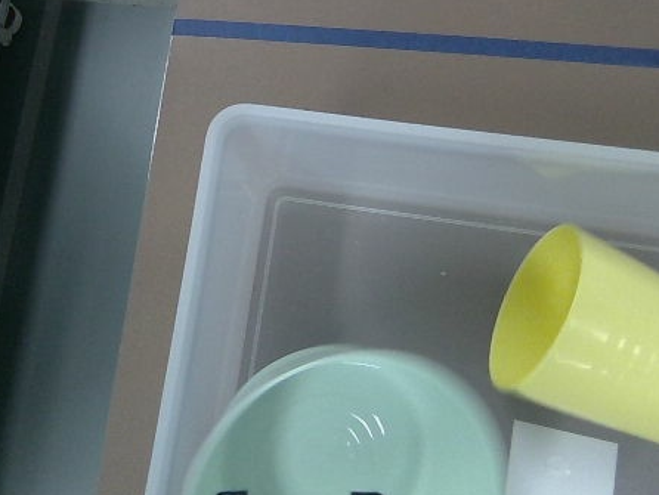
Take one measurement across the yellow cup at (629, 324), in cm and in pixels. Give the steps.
Actual span ~ 6.3 cm
Endpoints: (597, 421), (648, 268)
Span in pixels = sqrt((648 - 597)**2 + (421 - 268)**2) = 161 px
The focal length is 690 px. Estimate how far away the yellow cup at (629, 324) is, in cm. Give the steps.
Depth = focal length * actual span / span in pixels = 690 * 6.3 / 161 = 27.0 cm
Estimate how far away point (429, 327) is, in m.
0.33
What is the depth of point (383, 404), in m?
0.30
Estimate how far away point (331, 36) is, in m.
0.38
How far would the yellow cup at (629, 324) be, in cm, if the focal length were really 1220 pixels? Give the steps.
Depth = focal length * actual span / span in pixels = 1220 * 6.3 / 161 = 47.7 cm
